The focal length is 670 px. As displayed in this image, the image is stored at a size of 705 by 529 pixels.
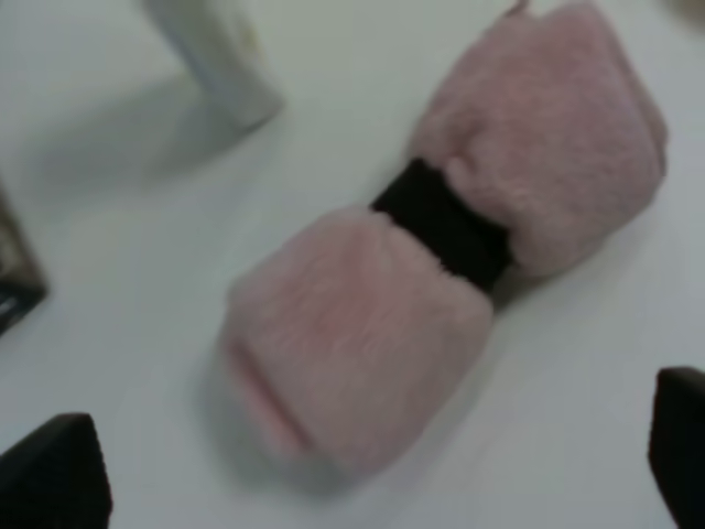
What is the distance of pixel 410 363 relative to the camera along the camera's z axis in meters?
0.212

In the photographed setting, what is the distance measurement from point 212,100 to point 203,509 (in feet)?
0.616

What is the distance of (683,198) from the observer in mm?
255

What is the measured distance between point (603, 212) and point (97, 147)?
24.2 cm

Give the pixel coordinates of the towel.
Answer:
(441, 265)

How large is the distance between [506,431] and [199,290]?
0.143 metres

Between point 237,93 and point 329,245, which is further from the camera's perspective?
point 237,93

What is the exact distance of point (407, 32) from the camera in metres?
0.313

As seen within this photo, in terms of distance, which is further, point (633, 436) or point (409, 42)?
point (409, 42)

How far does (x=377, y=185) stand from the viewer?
29.1cm

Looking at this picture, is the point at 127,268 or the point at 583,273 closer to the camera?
the point at 583,273

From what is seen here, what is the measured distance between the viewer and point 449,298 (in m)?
0.217

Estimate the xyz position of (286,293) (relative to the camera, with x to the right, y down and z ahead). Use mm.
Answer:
(-21, 11, 217)

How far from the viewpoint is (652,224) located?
255mm

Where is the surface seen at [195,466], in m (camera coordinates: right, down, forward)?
(-0.063, 0.084, 0.273)

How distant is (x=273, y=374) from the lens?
217 millimetres

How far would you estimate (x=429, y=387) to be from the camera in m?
0.218

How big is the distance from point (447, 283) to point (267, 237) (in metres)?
0.105
